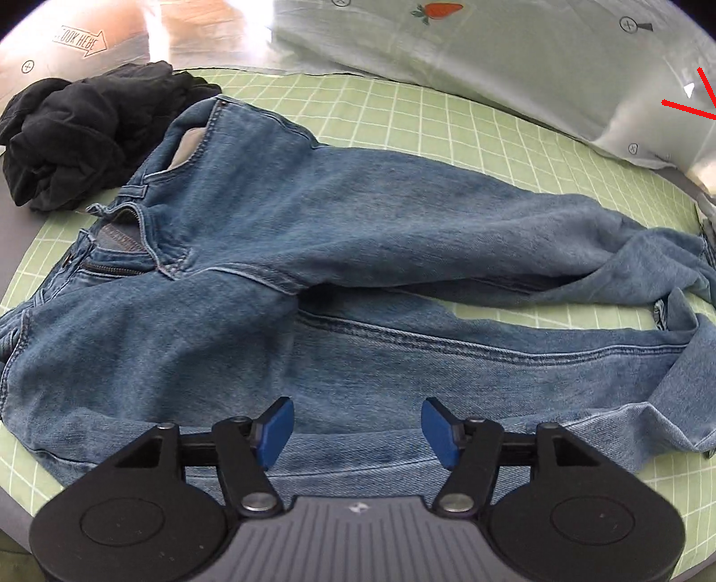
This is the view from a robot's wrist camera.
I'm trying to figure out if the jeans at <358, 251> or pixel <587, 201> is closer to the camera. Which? the jeans at <358, 251>
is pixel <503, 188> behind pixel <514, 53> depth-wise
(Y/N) N
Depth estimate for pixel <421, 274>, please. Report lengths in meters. 0.197 m
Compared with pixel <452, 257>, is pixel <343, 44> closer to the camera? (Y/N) N
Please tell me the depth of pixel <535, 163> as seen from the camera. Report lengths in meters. 0.362 m
